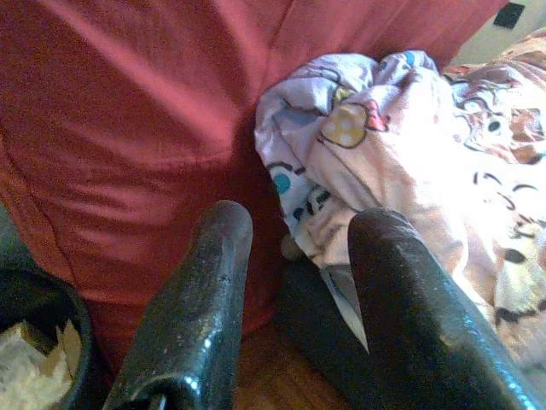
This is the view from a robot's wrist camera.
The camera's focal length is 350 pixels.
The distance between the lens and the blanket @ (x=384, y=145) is 37.9 cm.
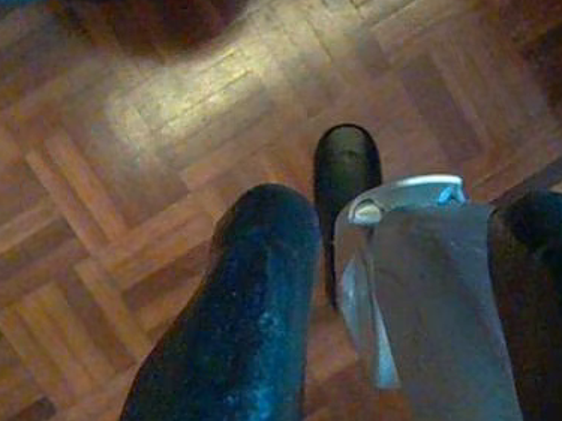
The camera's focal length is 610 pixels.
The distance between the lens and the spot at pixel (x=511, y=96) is 62.0 cm.
